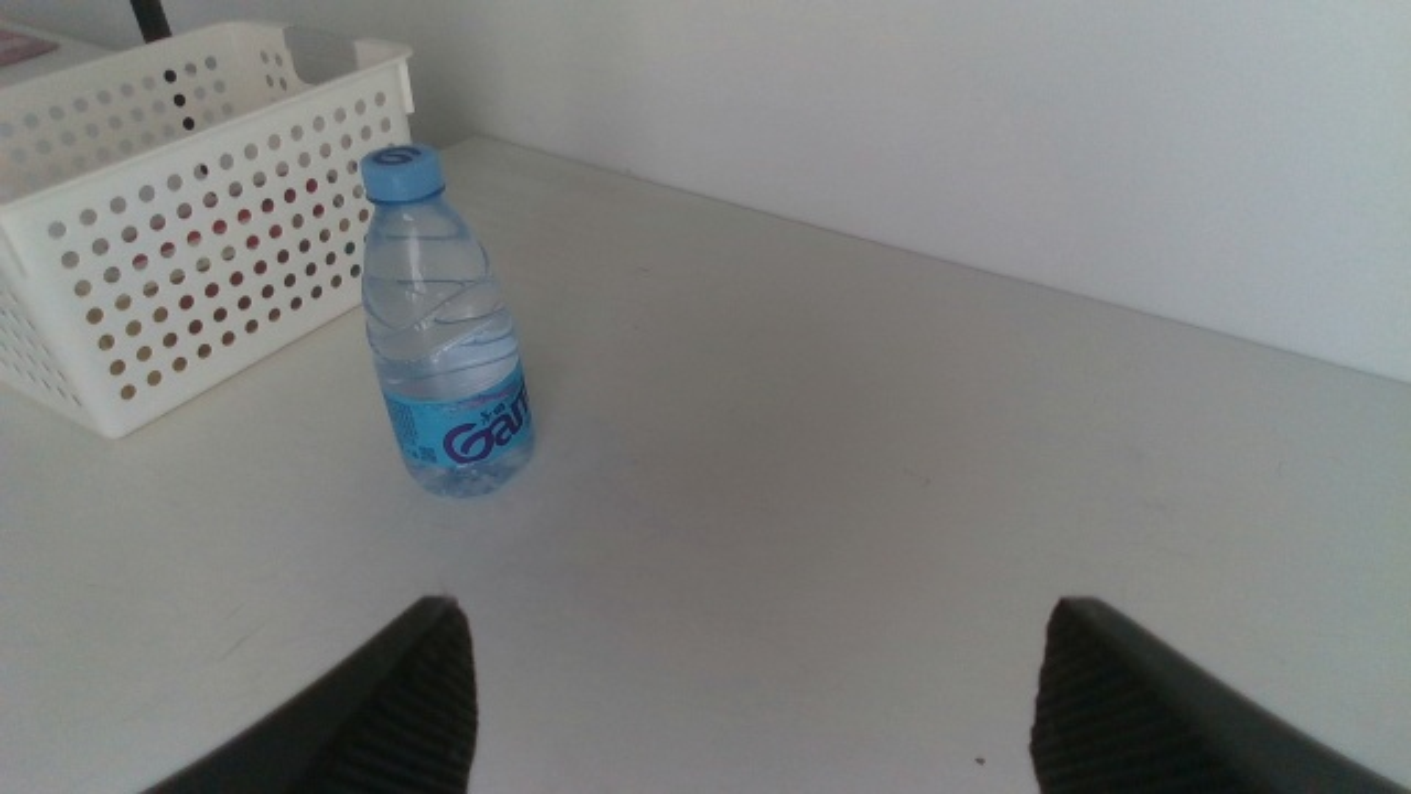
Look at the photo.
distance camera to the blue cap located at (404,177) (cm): 40
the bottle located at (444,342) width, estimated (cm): 6
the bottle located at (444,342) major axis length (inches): 7
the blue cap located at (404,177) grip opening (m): 0.03
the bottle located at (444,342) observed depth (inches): 17
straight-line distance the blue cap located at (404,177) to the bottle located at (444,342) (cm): 7
